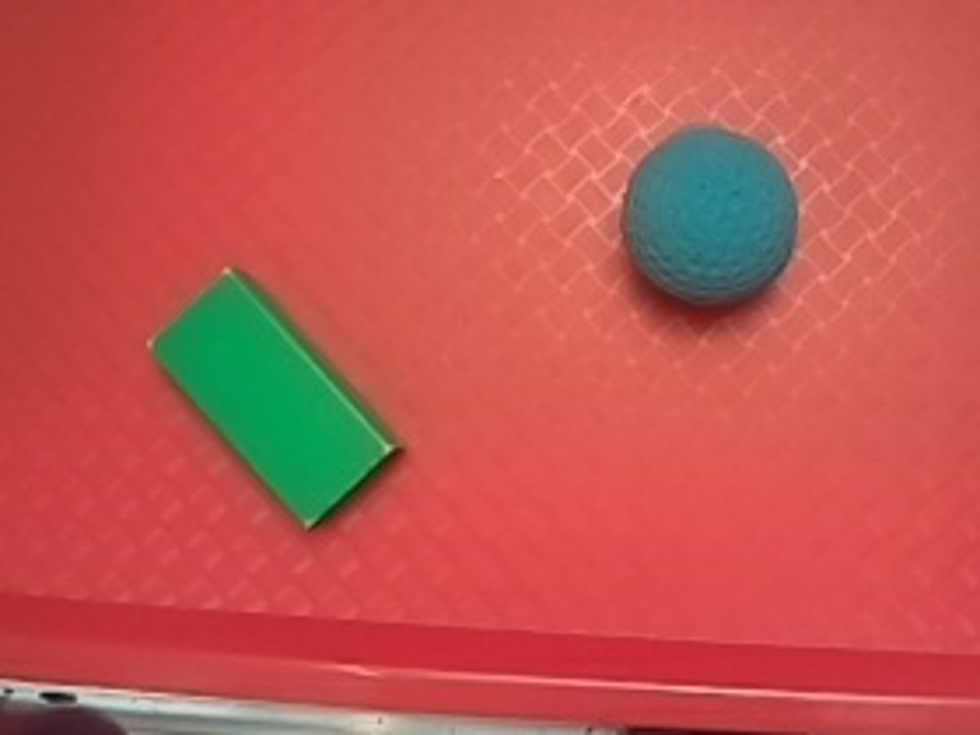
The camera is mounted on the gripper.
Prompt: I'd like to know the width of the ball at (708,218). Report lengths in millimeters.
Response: About 40 mm

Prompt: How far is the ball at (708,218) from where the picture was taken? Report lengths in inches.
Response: About 10.4 in

